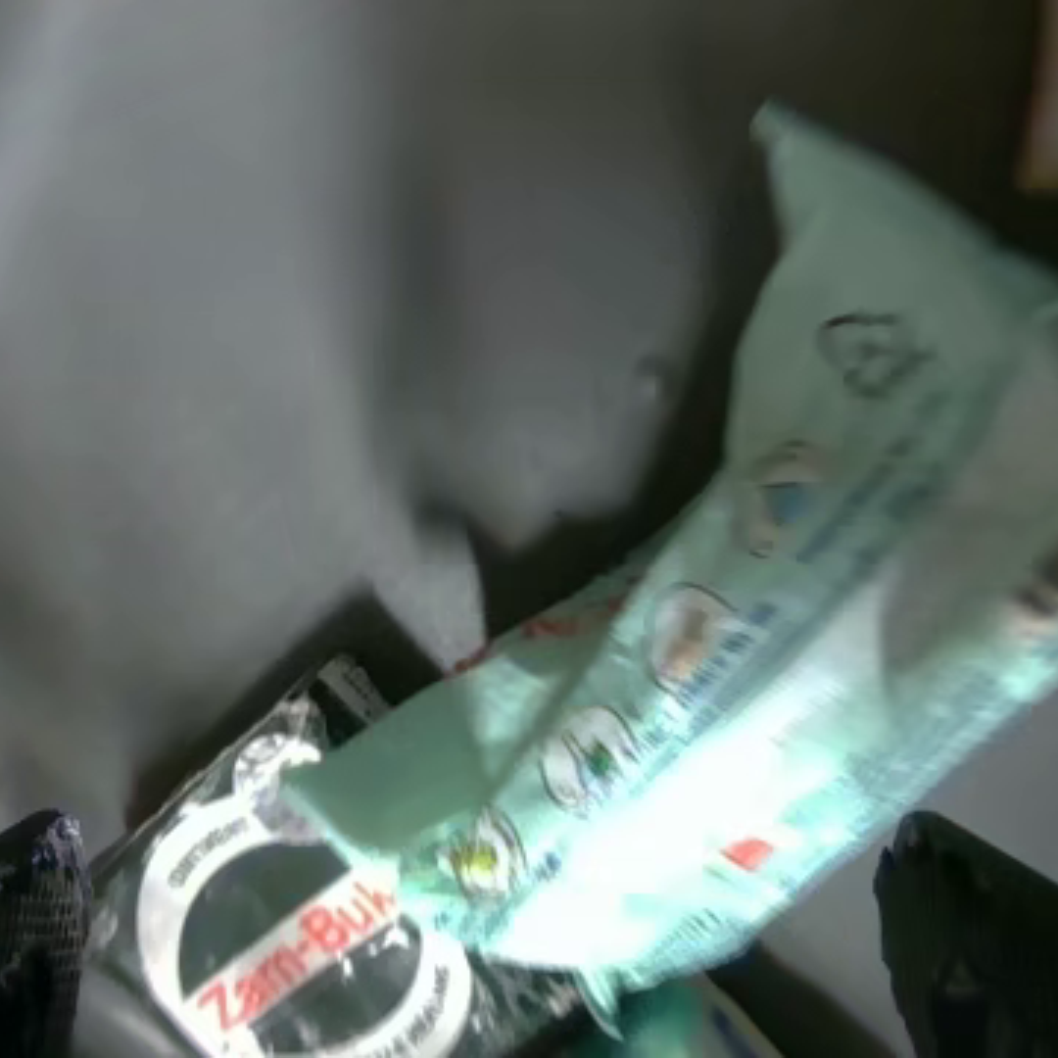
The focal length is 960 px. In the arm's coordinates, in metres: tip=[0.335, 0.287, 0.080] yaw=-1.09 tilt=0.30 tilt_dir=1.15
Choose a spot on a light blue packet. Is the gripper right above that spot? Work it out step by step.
Light blue packet: pixel (974, 489)
Where the gripper would land: (505, 748)
Error right in the image ~ 0.052 m
Error up in the image ~ 0.036 m
Image right, in the arm's axes = (cos(yaw), sin(yaw)) = (cos(-1.09), sin(-1.09)) = (0.462, -0.887)
Image up, in the arm's axes = (-sin(yaw), cos(yaw)) = (0.887, 0.462)
Move = error right * image right + error up * image up = 0.052 * (0.462, -0.887) + 0.036 * (0.887, 0.462) = (0.056, -0.029) m
New position = tip + move = (0.335, 0.287) + (0.056, -0.029) = (0.391, 0.258) m
Length of the move = sqrt(0.056**2 + (-0.029)**2) = 0.063 m
Lined up (within 0.02 m)? 0.063 >= 0.02, so no
